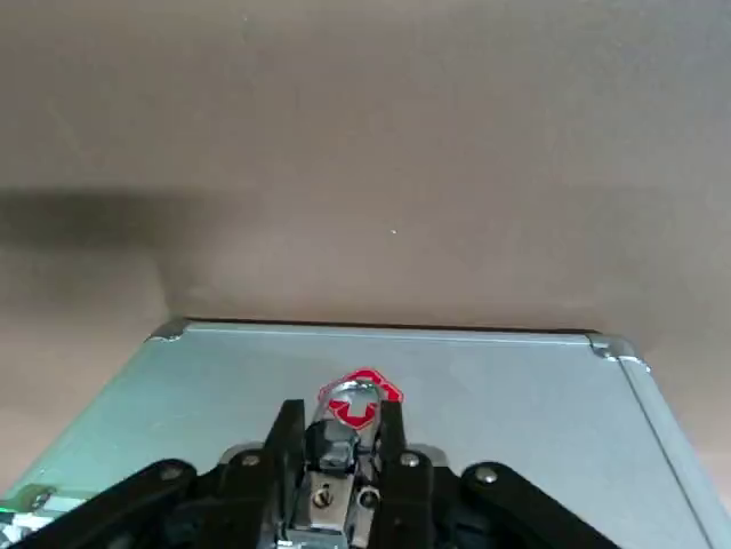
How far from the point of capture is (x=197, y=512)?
0.08m

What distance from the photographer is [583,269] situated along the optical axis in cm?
19.8

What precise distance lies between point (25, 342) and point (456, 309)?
0.28 meters

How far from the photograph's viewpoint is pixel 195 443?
0.17 metres

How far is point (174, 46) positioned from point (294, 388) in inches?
5.87

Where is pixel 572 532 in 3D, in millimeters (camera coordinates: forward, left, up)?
(83, -39, -48)

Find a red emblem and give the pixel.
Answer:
(356, 420)

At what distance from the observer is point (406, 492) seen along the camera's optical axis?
0.09 metres

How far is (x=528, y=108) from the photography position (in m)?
0.17

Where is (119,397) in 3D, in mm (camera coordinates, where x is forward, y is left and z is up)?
(191, 108, -51)

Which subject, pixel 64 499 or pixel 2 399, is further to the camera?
pixel 2 399

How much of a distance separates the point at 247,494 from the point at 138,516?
2.3 centimetres

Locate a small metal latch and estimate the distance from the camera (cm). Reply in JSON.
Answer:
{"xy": [339, 435], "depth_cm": 14.1}

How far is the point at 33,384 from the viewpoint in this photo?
30.8 cm

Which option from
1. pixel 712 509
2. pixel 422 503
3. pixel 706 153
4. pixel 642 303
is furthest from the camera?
pixel 642 303

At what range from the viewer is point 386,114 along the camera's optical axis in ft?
0.59

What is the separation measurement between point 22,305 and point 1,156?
9.8 centimetres

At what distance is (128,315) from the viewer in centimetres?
25.9

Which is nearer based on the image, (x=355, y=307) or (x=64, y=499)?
(x=64, y=499)
